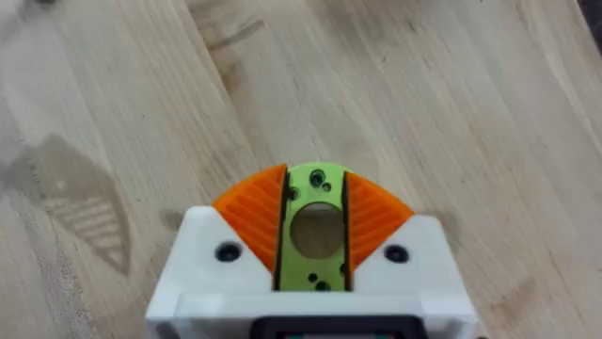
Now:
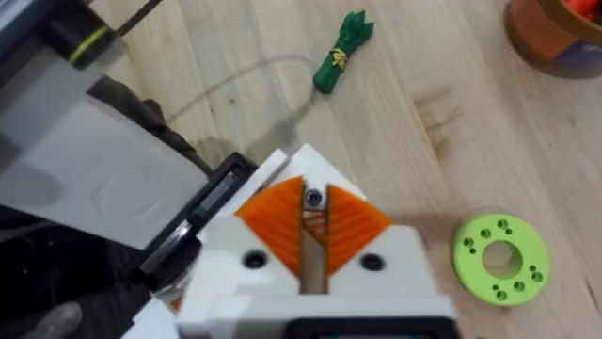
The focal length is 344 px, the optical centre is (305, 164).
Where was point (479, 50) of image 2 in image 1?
out of view
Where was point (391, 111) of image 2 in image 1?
[154, 25]
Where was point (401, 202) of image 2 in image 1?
[172, 163]
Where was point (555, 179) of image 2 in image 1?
[395, 105]
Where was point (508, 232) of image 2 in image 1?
[329, 187]
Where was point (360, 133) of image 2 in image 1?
[105, 60]
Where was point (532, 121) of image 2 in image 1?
[359, 28]
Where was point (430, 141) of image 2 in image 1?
[215, 66]
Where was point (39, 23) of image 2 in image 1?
moved
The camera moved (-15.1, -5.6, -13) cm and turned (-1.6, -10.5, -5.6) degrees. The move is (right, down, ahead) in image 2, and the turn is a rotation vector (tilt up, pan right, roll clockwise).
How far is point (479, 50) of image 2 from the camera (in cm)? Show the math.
In image 1: out of view, so can't triangulate
Estimated depth ≈ 39.1 cm
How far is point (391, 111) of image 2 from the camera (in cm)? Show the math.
In image 1: (154, 25)
Lens distortion: small
Without the rotation = (154, 25) rotated by (1.6, 10.5, 5.6) degrees = (237, 11)
Disparity in x = 237 - 391 = -154 px
Pixels from centre = 237 - 305 = -68 px
Depth = (focal length * move right - pixels from centre * move ahead) / disparity = (344 * (-15.1) - (-68) * (-13)) / (-154) = (-5194.4 - 884) / (-154) = -6078.4 / (-154) = 39.5 cm
